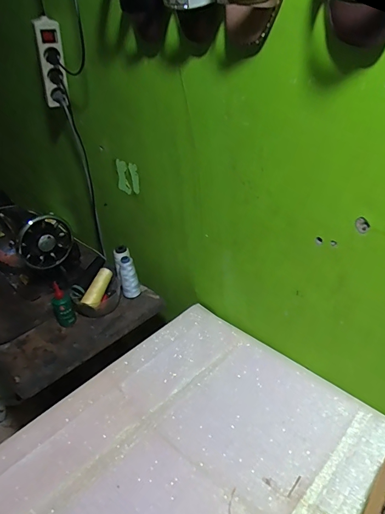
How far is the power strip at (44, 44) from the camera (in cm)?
84.7
